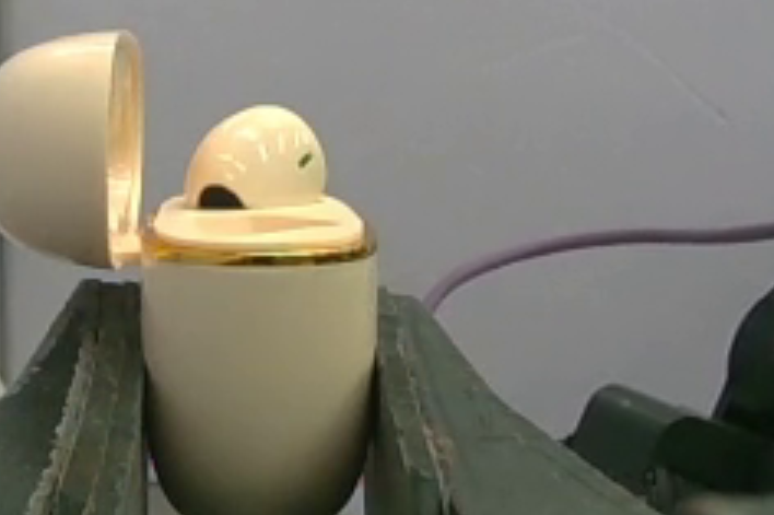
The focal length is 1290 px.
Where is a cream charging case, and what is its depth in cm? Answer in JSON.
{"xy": [257, 293], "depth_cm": 11.1}
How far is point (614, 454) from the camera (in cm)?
38.3
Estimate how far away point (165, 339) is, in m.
0.117
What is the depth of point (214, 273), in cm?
11.2
